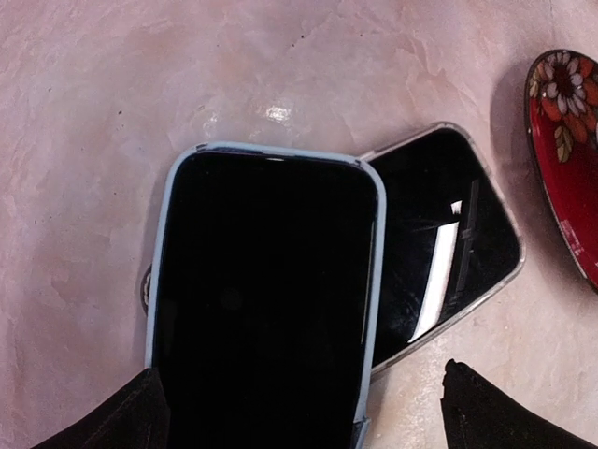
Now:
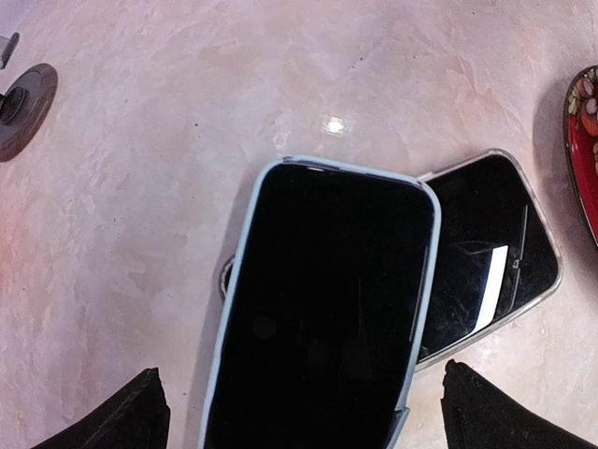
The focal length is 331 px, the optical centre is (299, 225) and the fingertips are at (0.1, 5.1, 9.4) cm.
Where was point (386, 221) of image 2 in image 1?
[325, 210]
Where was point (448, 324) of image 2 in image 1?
[404, 321]
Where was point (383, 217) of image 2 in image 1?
[322, 206]
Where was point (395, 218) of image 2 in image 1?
[336, 206]
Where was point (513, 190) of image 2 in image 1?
[465, 164]
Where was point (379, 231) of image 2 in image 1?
[317, 221]
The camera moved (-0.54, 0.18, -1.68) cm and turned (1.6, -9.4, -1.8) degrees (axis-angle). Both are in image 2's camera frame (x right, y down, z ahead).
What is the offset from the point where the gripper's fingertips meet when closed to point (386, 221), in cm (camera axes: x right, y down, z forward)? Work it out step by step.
Match in image 1: (325, 210)
Lens distortion: small
Without the rotation = (325, 210) rotated by (-1.6, 9.4, 1.8) degrees = (381, 221)
Shift in x = 381 - 386 = -5 px, too small to triangulate
Depth by eye ~ 12.4 cm
Right of the camera = (x - centre x) * depth / focal length = (386 - 299) * 12.4 / 331 = 3.3 cm
Down from the camera = (y - centre y) * depth / focal length = (221 - 225) * 12.4 / 331 = -0.1 cm
Offset = (right, down, depth) - fingertips = (3.3, -0.1, 12.4) - (0.1, 5.1, 9.4) = (3.2, -5.2, 3.0) cm
Between the fingers? no
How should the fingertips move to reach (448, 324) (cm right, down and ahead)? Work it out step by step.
Match in image 1: (404, 321)
Lens distortion: too large to triangulate
Depth by eye ~ 12.3 cm
Right of the camera ~ 6.2 cm
Down from the camera ~ 4.1 cm
Offset = (right, down, depth) - fingertips = (6.2, 4.1, 12.3) - (0.1, 5.1, 9.4) = (6.1, -1.0, 2.9) cm
Between the fingers? no
